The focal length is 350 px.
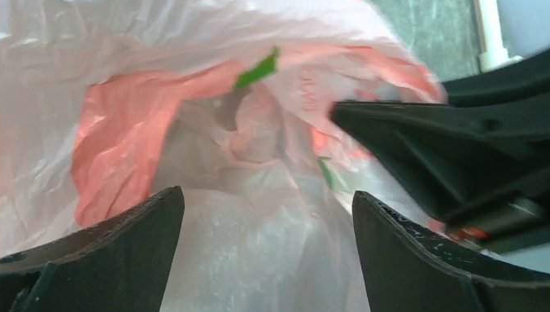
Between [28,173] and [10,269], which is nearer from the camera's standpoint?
[10,269]

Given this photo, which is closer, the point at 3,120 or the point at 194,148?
the point at 3,120

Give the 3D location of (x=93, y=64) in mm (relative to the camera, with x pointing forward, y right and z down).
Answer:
(206, -106, -53)

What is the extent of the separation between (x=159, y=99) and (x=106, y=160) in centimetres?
4.7

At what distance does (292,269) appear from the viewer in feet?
0.907

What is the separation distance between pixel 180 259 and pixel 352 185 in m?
0.125

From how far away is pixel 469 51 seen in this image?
1.545 ft

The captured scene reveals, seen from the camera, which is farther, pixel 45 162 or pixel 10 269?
pixel 45 162

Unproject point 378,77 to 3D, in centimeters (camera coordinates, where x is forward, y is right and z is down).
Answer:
(16.2, 4.8, -3.6)

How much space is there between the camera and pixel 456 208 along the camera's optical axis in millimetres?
168

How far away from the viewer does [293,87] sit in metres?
0.192

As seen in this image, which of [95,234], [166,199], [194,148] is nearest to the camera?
[95,234]

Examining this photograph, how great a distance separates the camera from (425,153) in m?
0.168

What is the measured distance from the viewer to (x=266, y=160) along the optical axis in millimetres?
273

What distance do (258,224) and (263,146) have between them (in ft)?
0.195

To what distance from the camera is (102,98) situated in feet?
0.689

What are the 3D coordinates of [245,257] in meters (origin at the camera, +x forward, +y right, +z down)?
(0.261, -0.022, 0.075)

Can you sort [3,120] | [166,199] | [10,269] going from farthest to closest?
[3,120], [166,199], [10,269]

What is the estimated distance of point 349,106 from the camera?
179mm

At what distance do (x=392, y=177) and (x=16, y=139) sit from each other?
21.2cm

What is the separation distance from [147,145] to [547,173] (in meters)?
0.197

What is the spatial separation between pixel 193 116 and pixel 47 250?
0.174 m

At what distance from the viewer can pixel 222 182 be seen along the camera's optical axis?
0.257 metres
